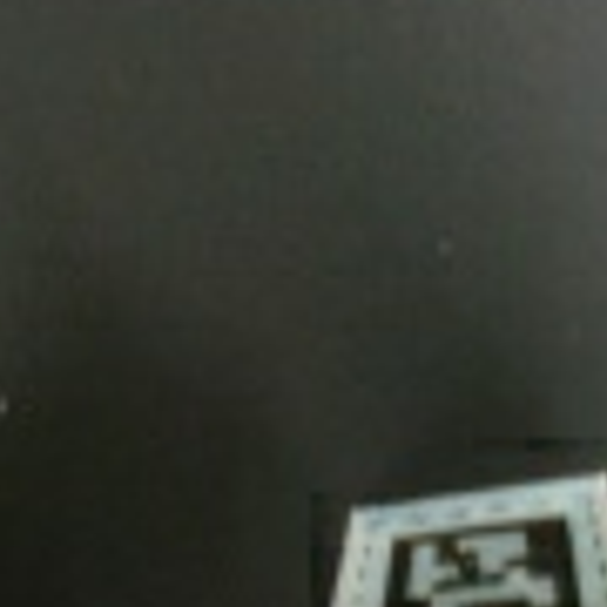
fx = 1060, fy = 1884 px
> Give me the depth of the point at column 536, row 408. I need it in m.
The camera is 0.121 metres from the point at column 536, row 408.
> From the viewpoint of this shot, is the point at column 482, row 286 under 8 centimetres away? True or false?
false
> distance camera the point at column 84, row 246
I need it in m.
0.127 metres, roughly.
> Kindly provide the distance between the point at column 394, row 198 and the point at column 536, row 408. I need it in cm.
Roughly 2.1 centimetres in a straight line.
